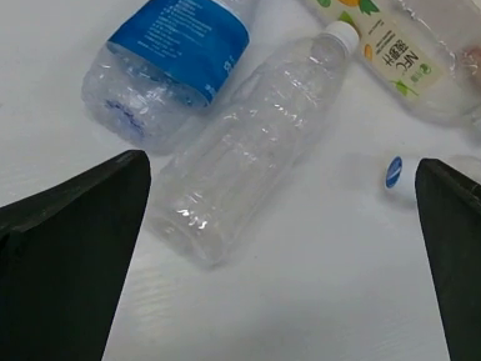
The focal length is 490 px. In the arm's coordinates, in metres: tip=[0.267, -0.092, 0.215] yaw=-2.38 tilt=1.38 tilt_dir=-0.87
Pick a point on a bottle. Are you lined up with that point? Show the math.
Bottle: at (163, 68)
Spot straight below the gripper: (197, 272)
Offset right in the picture ≈ -0.041 m
Offset up in the picture ≈ 0.121 m
Picture right, in the arm's axes = (cos(yaw), sin(yaw)) = (cos(-2.38), sin(-2.38)) = (-0.724, -0.690)
Picture up, in the arm's axes = (-sin(yaw), cos(yaw)) = (0.690, -0.724)
Move = offset right · picture right + offset up · picture up = -0.041 · (-0.724, -0.690) + 0.121 · (0.690, -0.724) = (0.113, -0.059) m
Target = tip + move = (0.267, -0.092) + (0.113, -0.059) = (0.380, -0.151) m
Length of the move = √(0.113² + (-0.059)²) = 0.127 m
Lined up (within 0.02 m)? 0.127 ≥ 0.02, so no
